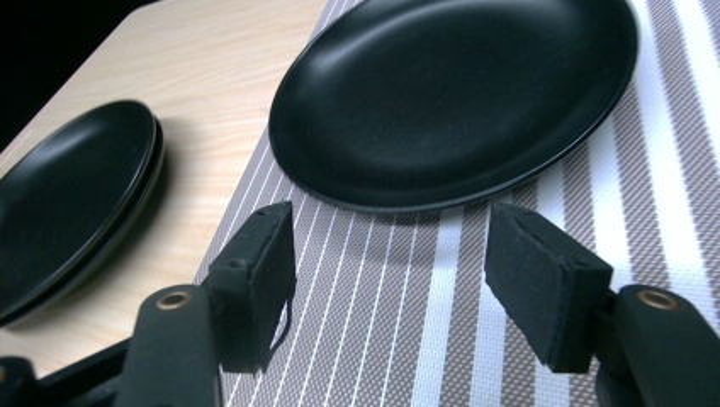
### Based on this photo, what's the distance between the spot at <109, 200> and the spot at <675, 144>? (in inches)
Roughly 14.6 in.

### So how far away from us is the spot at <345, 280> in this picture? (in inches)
Roughly 7.6 in.

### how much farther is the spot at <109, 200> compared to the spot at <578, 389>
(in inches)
Roughly 6.5 in.

